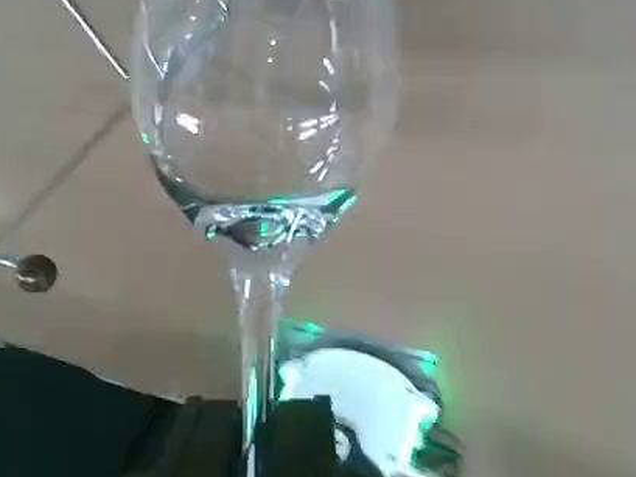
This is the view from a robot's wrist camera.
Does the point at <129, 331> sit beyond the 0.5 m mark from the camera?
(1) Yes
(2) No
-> 1
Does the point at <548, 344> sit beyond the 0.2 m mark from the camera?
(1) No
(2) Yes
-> 2
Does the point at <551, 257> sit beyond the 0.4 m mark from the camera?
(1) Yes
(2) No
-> 1
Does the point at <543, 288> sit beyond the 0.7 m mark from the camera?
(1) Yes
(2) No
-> 2
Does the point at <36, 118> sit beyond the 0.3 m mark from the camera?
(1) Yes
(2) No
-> 1
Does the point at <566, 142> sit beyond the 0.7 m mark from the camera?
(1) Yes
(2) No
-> 2
